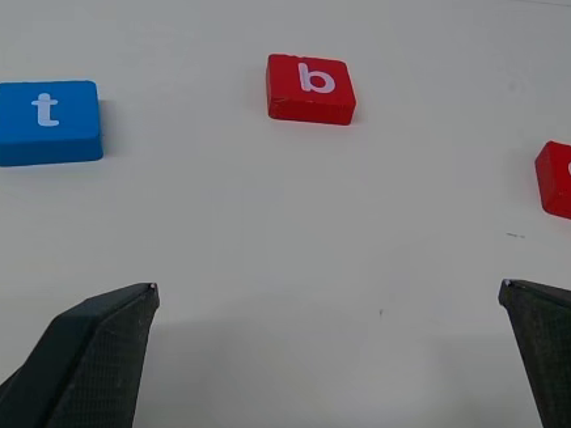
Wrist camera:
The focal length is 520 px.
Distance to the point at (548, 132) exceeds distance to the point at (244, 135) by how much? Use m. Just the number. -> 0.038
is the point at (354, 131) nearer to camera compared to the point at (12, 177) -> no
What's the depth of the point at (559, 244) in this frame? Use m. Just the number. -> 0.185
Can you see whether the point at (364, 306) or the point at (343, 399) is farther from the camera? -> point at (364, 306)
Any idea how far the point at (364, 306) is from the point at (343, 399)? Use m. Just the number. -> 0.031
